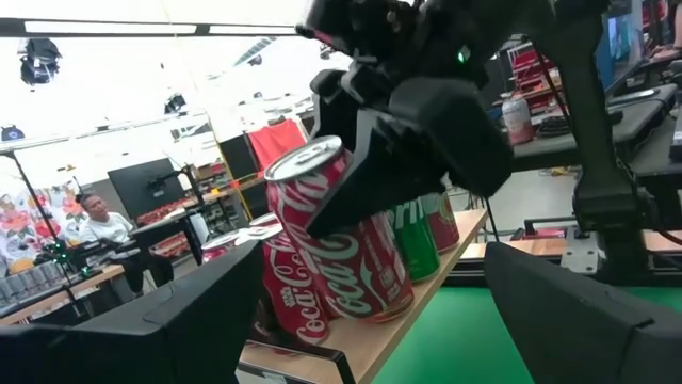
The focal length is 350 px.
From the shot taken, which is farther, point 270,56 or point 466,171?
point 270,56

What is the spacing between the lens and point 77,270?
251.7cm

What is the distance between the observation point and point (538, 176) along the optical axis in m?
3.465

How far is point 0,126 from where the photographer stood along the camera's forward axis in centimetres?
342.0

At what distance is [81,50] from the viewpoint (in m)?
3.916

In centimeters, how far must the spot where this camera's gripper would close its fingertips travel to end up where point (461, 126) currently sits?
7.0

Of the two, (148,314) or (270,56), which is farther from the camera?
(270,56)

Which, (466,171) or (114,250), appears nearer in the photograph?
(466,171)

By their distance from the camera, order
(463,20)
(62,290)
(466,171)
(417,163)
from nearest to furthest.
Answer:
(466,171) < (417,163) < (463,20) < (62,290)

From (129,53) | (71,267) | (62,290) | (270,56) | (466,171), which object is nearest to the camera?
(466,171)

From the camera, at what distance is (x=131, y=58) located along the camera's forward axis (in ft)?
14.243

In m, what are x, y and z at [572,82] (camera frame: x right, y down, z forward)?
(0.302, -0.148, 0.451)

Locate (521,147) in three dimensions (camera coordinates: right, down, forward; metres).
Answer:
(0.481, -0.128, 0.930)

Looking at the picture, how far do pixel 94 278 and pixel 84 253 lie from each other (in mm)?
497

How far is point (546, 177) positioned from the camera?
3.361 meters

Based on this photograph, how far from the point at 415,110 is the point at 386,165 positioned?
0.165ft

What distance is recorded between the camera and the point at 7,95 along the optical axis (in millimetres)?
3454

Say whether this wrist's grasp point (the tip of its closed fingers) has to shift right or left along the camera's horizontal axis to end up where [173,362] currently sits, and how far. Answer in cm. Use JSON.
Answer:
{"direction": "left", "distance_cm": 4.0}

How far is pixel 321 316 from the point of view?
0.348 m

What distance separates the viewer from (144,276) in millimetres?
3077

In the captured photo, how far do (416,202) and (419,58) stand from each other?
20.7 cm

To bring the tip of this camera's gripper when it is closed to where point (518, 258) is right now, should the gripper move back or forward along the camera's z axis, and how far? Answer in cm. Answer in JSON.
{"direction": "back", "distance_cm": 1.9}

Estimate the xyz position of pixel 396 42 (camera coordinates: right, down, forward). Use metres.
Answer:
(0.031, -0.089, 0.200)

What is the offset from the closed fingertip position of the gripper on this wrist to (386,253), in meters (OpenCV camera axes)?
(0.018, 0.020, 0.123)

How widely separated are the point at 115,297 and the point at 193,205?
100.4 centimetres

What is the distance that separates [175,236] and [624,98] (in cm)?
358.0

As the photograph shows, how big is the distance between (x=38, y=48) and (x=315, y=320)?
491.2 cm
